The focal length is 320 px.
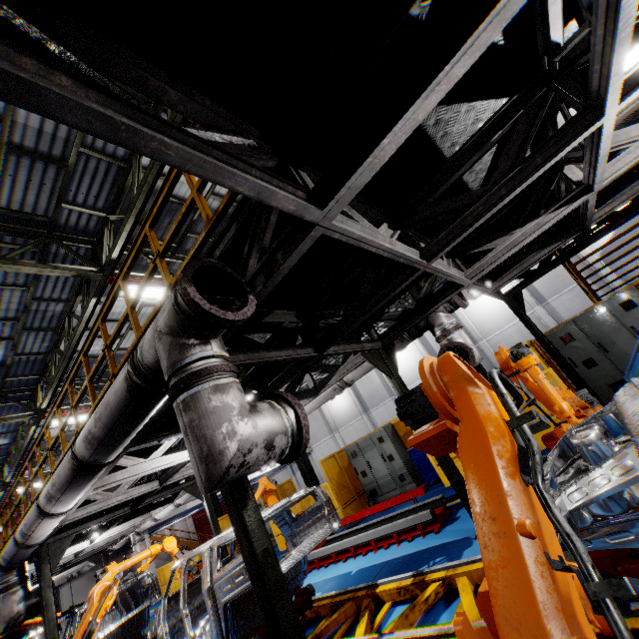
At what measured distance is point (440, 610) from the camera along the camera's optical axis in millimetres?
3818

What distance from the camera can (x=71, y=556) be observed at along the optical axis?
11.7 meters

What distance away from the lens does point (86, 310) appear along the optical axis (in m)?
8.35

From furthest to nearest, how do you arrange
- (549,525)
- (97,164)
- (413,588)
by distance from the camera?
(97,164) > (413,588) > (549,525)

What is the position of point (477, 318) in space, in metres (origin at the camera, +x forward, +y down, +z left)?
(23.42, -0.11, -11.60)

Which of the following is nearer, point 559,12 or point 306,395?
point 559,12

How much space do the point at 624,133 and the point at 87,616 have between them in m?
10.3

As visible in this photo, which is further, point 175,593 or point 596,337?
point 596,337

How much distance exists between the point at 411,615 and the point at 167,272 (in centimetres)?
497

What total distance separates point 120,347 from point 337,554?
406 inches

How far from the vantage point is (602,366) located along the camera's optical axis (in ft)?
25.8

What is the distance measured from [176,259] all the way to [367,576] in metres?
9.11

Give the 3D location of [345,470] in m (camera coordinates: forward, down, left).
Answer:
(12.34, 5.84, -1.02)

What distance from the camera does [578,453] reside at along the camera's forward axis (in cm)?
353

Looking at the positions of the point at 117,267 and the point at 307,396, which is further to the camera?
the point at 117,267

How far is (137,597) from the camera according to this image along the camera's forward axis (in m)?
20.6

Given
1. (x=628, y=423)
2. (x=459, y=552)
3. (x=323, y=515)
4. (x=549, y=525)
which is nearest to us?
(x=549, y=525)

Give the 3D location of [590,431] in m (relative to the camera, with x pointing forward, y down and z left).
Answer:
(3.30, 1.16, -2.80)

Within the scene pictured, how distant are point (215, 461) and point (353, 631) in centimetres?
427

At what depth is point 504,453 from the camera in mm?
1285

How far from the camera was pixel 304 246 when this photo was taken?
2324 millimetres

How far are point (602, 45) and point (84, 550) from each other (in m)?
16.8

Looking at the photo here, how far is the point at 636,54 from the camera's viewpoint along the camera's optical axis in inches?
120
